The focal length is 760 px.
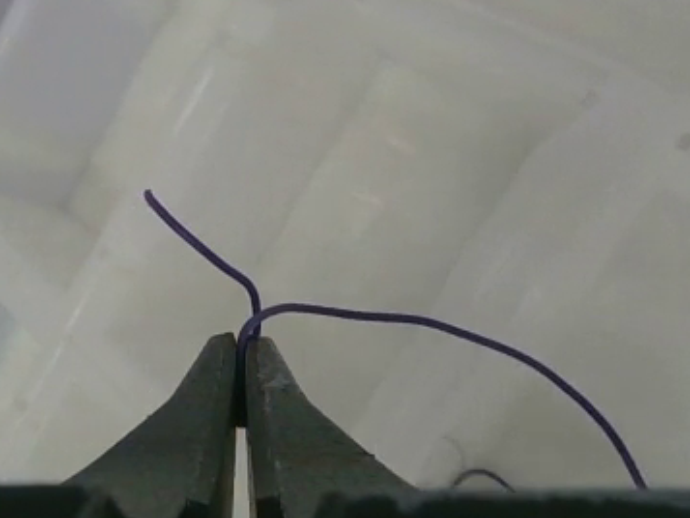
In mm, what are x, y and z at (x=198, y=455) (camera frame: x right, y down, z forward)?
(-17, 23, 86)

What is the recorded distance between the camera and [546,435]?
0.274 meters

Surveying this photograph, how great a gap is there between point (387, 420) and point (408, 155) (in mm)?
126

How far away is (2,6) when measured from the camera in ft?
1.285

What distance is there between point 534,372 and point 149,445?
0.210 metres

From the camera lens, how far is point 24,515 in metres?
0.031

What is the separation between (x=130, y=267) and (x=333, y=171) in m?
0.098

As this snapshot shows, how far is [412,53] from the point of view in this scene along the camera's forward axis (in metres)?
0.291

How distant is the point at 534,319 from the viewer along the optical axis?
21.0 cm

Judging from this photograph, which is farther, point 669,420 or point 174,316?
point 174,316

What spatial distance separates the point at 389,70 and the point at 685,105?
118 mm

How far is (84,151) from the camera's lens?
1.227 ft

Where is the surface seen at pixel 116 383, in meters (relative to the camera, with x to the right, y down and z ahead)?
(-0.081, 0.044, 0.261)

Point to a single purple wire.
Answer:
(399, 317)

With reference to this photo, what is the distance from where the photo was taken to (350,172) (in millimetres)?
317

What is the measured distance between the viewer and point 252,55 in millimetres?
260

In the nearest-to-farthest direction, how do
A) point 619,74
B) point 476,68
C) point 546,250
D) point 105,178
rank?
point 546,250, point 619,74, point 476,68, point 105,178

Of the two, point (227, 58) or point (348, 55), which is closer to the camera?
point (227, 58)
